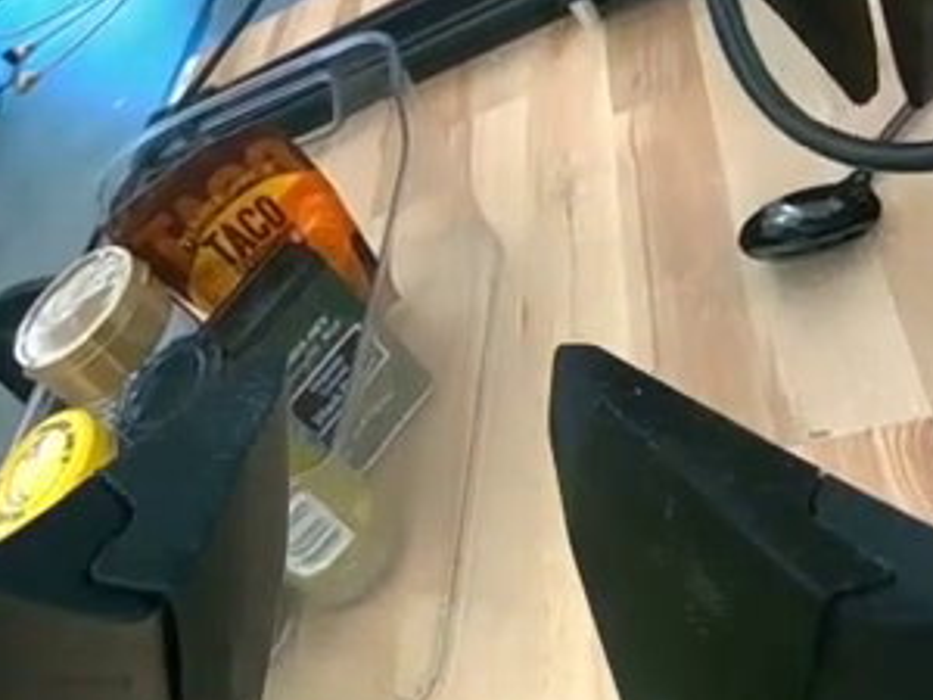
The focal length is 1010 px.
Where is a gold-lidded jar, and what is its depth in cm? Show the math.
Pixel: (104, 318)
Endpoints: (48, 384), (152, 277)
Apparent size = √((152 - 48)² + (384 - 277)²) = 149 px
Physical size ≈ 5.4 cm
Distance from the camera = focal length · physical size / apparent size = 1010 · 5.4 / 149 = 36.6 cm
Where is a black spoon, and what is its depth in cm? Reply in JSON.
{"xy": [816, 219], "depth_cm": 33.7}
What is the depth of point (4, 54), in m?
4.71
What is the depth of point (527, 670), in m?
0.30
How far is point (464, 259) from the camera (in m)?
0.46
